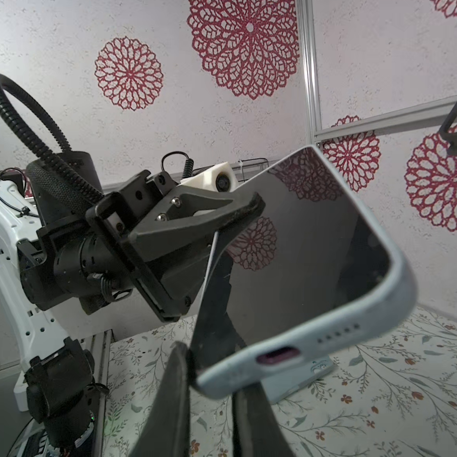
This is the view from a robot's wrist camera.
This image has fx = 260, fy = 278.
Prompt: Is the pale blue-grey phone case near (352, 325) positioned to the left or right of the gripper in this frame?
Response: Right.

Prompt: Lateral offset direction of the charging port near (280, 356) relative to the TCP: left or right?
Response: Pretty sure it's right.

